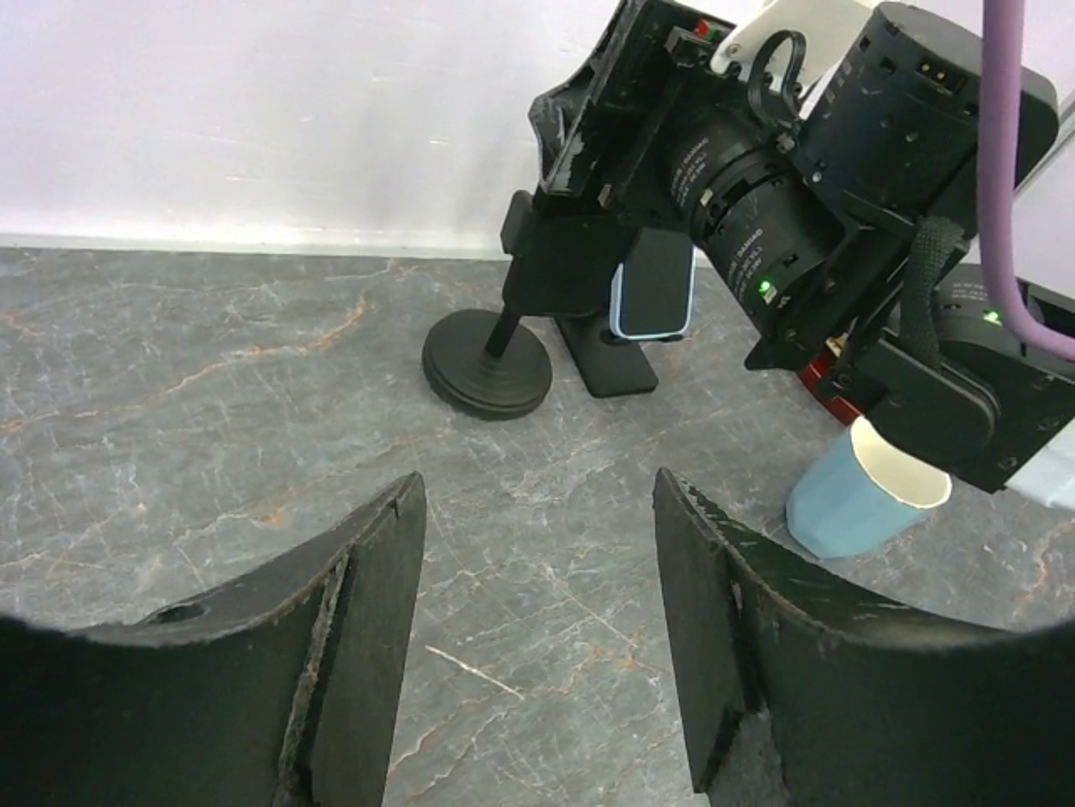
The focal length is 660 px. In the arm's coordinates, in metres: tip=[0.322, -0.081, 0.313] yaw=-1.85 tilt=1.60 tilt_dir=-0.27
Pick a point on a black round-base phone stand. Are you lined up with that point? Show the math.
Black round-base phone stand: pixel (487, 362)
Where the gripper would land if lowered vertically: (411, 780)
Offset right in the picture ≈ 0.019 m
Offset up in the picture ≈ 0.307 m
Picture right, in the arm's axes = (cos(yaw), sin(yaw)) = (cos(-1.85), sin(-1.85)) = (-0.276, -0.961)
Picture up, in the arm's axes = (-sin(yaw), cos(yaw)) = (0.961, -0.276)
Move = offset right * picture right + offset up * picture up = 0.019 * (-0.276, -0.961) + 0.307 * (0.961, -0.276) = (0.290, -0.103) m
Goal = tip + move = (0.322, -0.081) + (0.290, -0.103) = (0.612, -0.184) m
Distance to move = sqrt(0.290^2 + (-0.103)^2) = 0.308 m
Lined up (within 0.02 m)? 0.308 >= 0.02, so no
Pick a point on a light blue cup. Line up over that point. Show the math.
Light blue cup: pixel (867, 491)
Where the gripper would land if lowered vertically: (411, 780)
Offset right in the picture ≈ 0.286 m
Offset up in the picture ≈ 0.176 m
Picture right, in the arm's axes = (cos(yaw), sin(yaw)) = (cos(-1.85), sin(-1.85)) = (-0.276, -0.961)
Picture up, in the arm's axes = (-sin(yaw), cos(yaw)) = (0.961, -0.276)
Move = offset right * picture right + offset up * picture up = 0.286 * (-0.276, -0.961) + 0.176 * (0.961, -0.276) = (0.090, -0.323) m
Goal = tip + move = (0.322, -0.081) + (0.090, -0.323) = (0.412, -0.404) m
Distance to move = sqrt(0.090^2 + (-0.323)^2) = 0.335 m
Lined up to begin with (within 0.02 m)? 0.335 >= 0.02, so no
